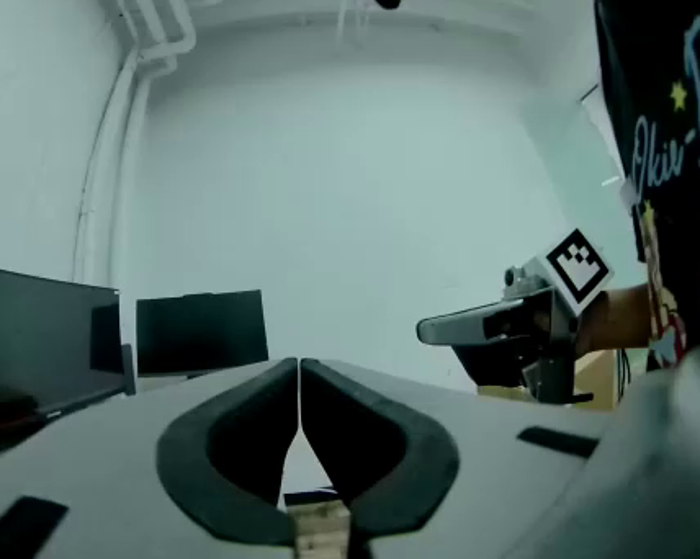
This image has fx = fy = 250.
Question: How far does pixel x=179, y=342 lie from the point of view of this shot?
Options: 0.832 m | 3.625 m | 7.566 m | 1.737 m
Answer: 0.832 m

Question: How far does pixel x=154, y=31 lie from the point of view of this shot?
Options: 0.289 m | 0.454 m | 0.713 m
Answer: 0.713 m

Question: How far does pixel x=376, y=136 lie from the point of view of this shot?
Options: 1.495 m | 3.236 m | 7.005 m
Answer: 1.495 m

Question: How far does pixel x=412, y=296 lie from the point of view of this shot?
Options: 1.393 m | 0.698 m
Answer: 1.393 m

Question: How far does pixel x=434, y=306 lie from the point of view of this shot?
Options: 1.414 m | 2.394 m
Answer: 1.414 m

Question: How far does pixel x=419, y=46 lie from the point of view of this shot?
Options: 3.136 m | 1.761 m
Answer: 1.761 m

